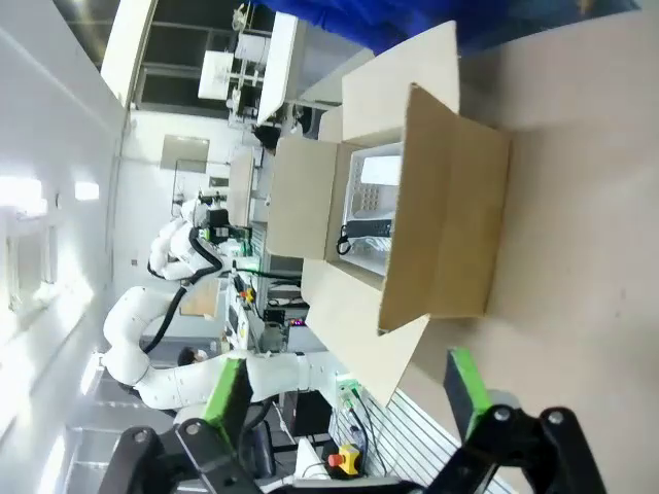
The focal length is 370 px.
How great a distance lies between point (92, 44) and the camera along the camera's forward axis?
3.751m

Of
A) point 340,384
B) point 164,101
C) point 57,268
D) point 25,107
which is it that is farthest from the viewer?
point 164,101

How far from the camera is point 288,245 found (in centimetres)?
74.2

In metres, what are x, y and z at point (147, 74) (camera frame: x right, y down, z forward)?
(-2.753, -2.738, 4.706)

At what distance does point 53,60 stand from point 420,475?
3.212 metres

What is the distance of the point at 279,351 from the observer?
2612 millimetres

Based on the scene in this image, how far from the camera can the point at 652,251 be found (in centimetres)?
26.0

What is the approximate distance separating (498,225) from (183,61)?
5878 mm

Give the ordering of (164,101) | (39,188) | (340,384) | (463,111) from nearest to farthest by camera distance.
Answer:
1. (463,111)
2. (340,384)
3. (39,188)
4. (164,101)

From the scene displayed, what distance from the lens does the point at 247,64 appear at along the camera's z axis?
192.21 inches

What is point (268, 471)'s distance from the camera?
221.4 centimetres

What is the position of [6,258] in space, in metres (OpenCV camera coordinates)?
(-2.134, 0.019, 1.798)

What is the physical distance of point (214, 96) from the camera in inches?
188.23

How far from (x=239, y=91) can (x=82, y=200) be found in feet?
8.889

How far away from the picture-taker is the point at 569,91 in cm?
34.5

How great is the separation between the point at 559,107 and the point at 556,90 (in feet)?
0.080

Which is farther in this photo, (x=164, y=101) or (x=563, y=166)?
(x=164, y=101)

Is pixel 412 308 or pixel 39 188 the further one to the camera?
pixel 39 188

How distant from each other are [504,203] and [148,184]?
5.504 metres

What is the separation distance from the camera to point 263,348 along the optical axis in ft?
8.699

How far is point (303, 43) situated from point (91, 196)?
10.493 ft

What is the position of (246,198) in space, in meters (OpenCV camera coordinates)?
(-0.530, -0.367, 2.310)

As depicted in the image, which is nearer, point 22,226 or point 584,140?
point 584,140
